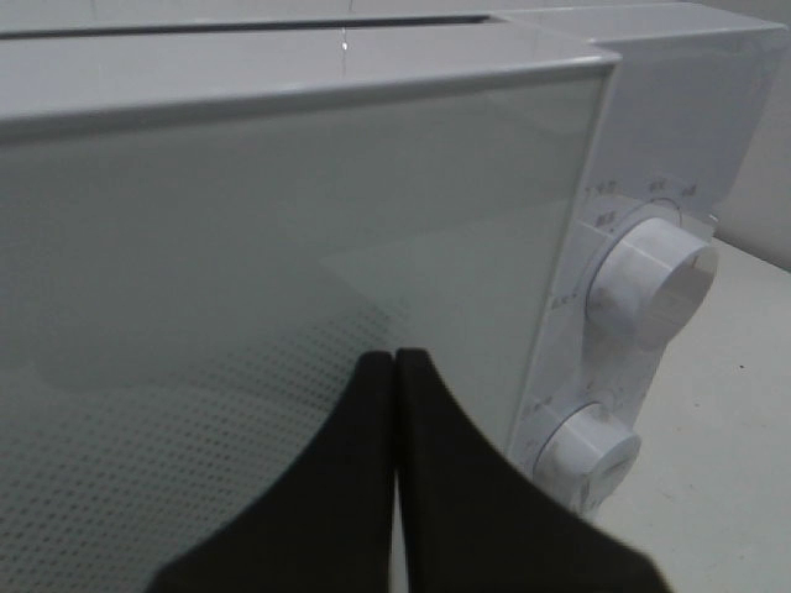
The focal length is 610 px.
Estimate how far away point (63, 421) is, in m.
0.09
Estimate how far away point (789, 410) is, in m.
0.36
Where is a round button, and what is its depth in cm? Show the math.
Position in the image: (651, 283)
Endpoints: (621, 336), (682, 230)
Size in the image = sqrt((682 - 621)^2 + (336 - 230)^2) = 122 px
True size: about 3.0 cm
Depth = focal length * true size / size in the image = 610 * 3.0 / 122 = 15.0 cm
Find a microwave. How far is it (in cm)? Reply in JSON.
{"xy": [256, 197], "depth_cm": 9.0}
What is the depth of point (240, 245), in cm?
9.3
